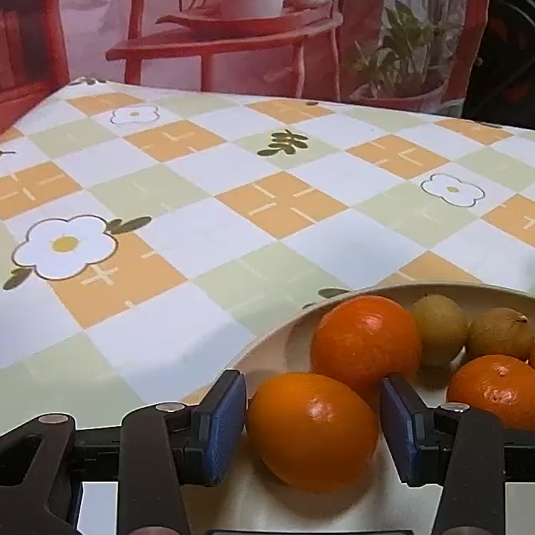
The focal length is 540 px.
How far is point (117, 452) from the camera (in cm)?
9.0
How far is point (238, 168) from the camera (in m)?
0.34
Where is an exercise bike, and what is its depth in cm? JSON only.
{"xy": [528, 80], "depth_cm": 126.4}
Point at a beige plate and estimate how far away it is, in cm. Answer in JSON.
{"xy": [251, 498], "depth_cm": 14.9}
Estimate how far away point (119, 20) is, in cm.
63.8
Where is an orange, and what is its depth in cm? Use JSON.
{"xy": [311, 427], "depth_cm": 13.8}
